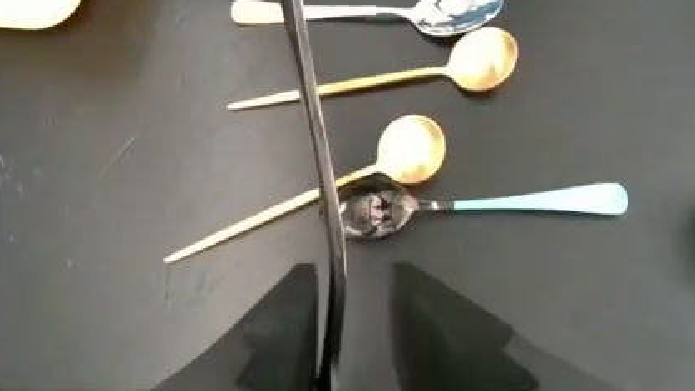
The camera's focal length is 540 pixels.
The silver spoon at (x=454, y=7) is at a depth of 33.2 cm.
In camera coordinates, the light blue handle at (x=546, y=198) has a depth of 30.7 cm.
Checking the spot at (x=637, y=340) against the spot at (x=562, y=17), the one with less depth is the spot at (x=637, y=340).
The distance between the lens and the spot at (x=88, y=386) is 29.4 cm.
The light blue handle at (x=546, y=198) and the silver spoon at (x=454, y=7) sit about 12.7 cm from each other.
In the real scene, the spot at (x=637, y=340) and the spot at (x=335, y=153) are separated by 18.9 cm, point to point.
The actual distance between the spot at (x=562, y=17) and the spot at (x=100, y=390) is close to 35.3 cm.
